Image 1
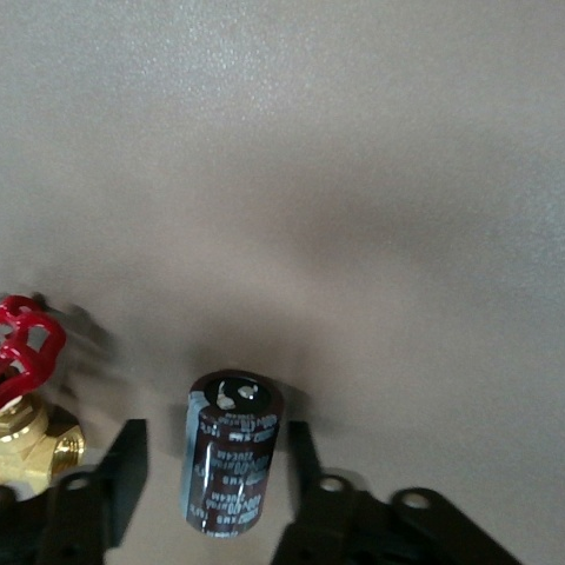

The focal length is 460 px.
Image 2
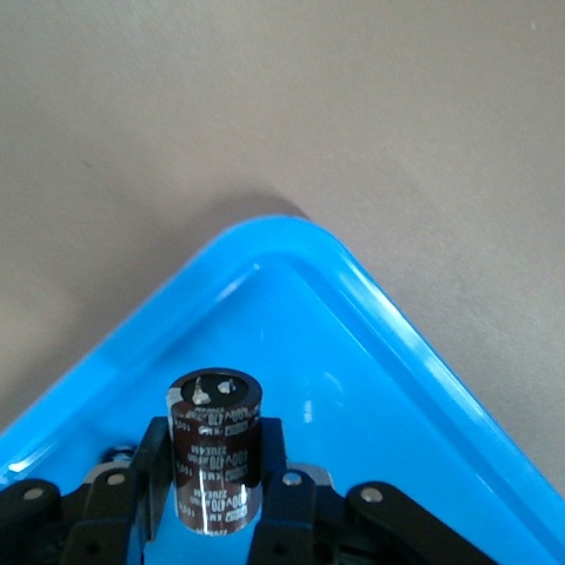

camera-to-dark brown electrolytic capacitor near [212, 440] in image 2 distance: 133 mm.
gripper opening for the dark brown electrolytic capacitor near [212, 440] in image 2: 27 mm.
